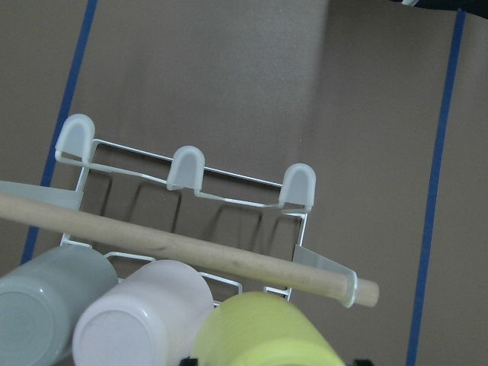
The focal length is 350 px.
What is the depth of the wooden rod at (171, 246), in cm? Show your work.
True size ≈ 1.3 cm
Opposite edges: (169, 258), (175, 234)
Apparent size = √((175 - 169)² + (258 - 234)²) = 25 px
Depth = focal length × true size / apparent size = 350 × 1.3 / 25 = 18.2 cm
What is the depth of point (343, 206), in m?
0.37
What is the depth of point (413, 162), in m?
0.38
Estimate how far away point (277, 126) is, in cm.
37.6
